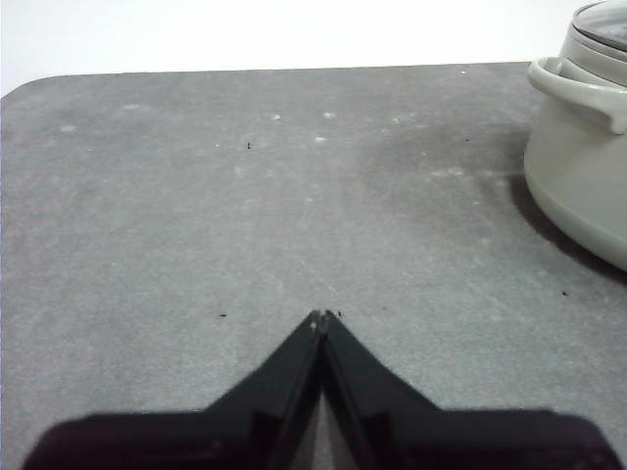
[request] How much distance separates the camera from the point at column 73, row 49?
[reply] approximately 66 centimeters
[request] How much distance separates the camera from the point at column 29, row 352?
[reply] approximately 26 centimeters
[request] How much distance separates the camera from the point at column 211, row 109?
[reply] approximately 56 centimeters
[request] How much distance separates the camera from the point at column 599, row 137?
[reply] approximately 27 centimeters
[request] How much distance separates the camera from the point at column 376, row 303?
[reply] approximately 29 centimeters
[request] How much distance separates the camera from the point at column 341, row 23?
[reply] approximately 67 centimeters
